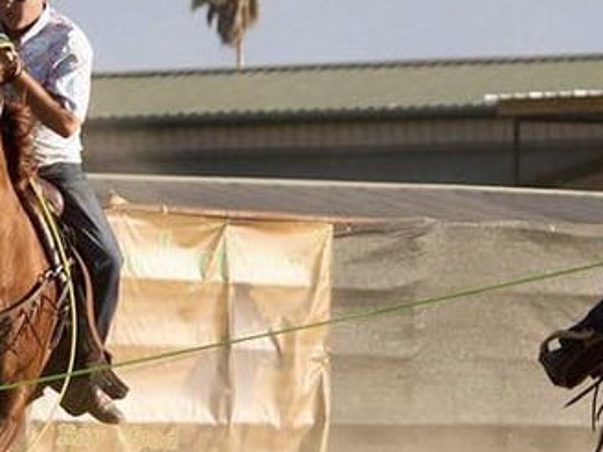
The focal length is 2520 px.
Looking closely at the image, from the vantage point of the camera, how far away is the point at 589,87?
47.9m

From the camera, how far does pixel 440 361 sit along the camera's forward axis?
1529 cm

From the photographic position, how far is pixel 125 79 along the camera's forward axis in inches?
2234

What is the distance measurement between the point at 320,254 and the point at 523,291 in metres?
1.35

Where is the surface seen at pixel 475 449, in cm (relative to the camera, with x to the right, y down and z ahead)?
(106, 136, 1527)

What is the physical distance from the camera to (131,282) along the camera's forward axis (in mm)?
14198

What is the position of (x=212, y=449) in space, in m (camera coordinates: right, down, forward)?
(-0.51, 1.29, 14.49)

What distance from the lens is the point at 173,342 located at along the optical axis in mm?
14365

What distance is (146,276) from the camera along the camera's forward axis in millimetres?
14299

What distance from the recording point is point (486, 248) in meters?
15.4

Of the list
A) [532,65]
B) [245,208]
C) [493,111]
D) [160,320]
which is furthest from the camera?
[532,65]

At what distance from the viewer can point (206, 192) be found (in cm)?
1925

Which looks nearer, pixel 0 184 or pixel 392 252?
pixel 0 184

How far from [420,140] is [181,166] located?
6.14 m

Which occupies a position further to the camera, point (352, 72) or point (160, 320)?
point (352, 72)

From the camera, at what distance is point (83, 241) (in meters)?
10.7

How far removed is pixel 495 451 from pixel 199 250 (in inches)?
90.1

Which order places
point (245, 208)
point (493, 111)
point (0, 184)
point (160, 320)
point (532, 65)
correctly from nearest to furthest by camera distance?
point (0, 184), point (160, 320), point (245, 208), point (493, 111), point (532, 65)

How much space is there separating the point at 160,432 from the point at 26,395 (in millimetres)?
4035

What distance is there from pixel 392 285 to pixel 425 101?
100ft

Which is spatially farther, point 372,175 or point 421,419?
point 372,175

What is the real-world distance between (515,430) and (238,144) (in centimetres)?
3304

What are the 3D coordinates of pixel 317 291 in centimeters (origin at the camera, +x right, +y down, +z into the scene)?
(9, 39, 1491)
